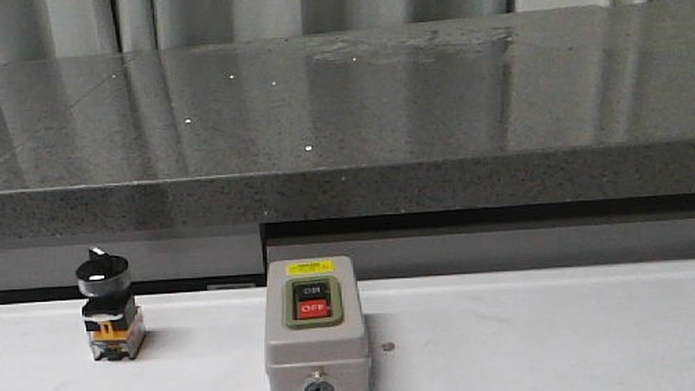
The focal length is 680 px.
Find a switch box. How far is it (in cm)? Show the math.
Pixel: (316, 330)
Edges: (266, 336), (365, 329)
Apparent size = sqrt((365 - 266)^2 + (336 - 329)^2) = 99 px
Real size ≈ 5.5 cm
Distance from the camera = focal length * real size / apparent size = 680 * 5.5 / 99 = 37.8 cm
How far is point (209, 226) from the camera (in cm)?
50.6
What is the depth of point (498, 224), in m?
0.506
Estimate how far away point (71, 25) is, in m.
1.057
